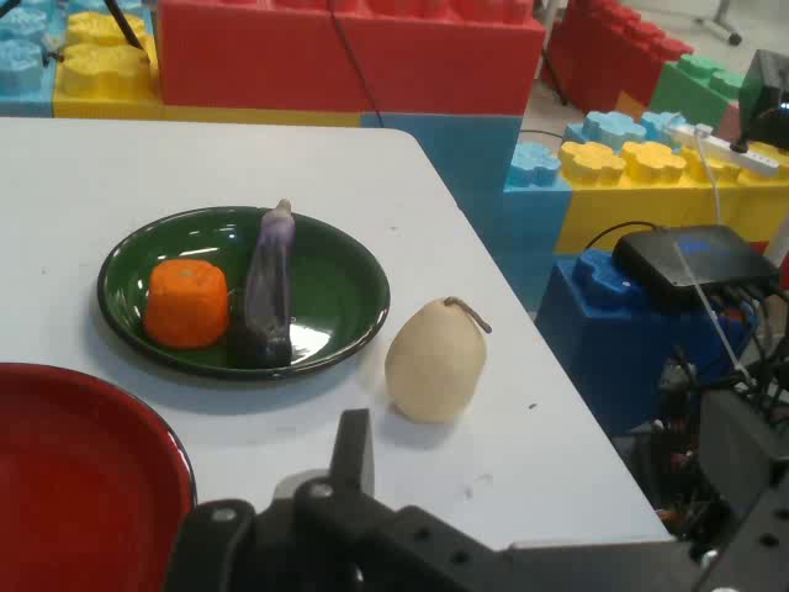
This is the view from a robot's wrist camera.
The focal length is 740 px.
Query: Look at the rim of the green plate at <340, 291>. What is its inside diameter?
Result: About 8.5 in.
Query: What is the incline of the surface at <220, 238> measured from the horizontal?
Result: About 42°.
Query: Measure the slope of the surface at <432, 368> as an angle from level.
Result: About 67°.
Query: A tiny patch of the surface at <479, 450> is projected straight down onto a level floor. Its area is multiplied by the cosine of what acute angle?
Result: About 0°.
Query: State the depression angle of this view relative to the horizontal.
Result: About 36°.
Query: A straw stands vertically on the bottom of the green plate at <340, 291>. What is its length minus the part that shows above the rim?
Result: About 1.2 in.
